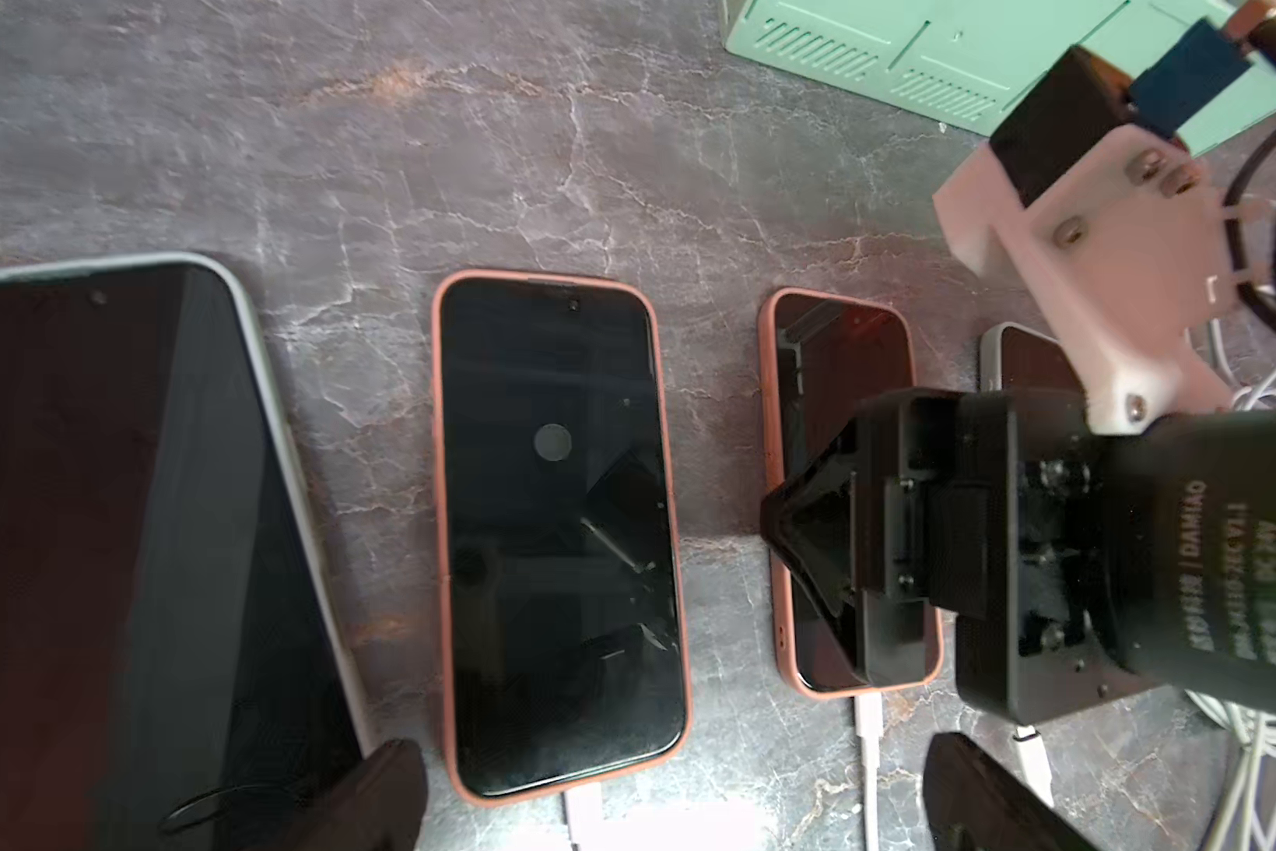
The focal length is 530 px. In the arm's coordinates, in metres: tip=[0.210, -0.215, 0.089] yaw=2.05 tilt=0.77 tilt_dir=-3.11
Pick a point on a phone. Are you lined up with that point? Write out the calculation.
Phone: at (563, 617)
Going straight down, the gripper lands at: (582, 688)
Offset right in the picture: about -0.007 m
Offset up in the picture: about 0.019 m
Picture right, in the arm's axes = (cos(yaw), sin(yaw)) = (cos(2.05), sin(2.05)) = (-0.461, 0.887)
Picture up, in the arm's axes = (-sin(yaw), cos(yaw)) = (-0.887, -0.461)
Move = offset right * picture right + offset up * picture up = -0.007 * (-0.461, 0.887) + 0.019 * (-0.887, -0.461) = (-0.014, -0.015) m
Target = tip + move = (0.210, -0.215) + (-0.014, -0.015) = (0.196, -0.230) m
Length of the move = sqrt((-0.014)^2 + (-0.015)^2) = 0.021 m
Lined up (within 0.02 m)? 0.021 >= 0.02, so no
